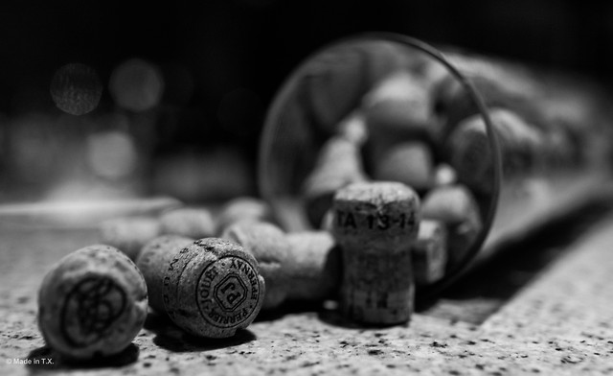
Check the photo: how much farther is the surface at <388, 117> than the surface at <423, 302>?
Roughly 5.2 cm

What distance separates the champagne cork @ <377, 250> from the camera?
Roughly 30.5 cm

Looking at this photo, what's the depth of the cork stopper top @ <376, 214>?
Roughly 29.9 cm

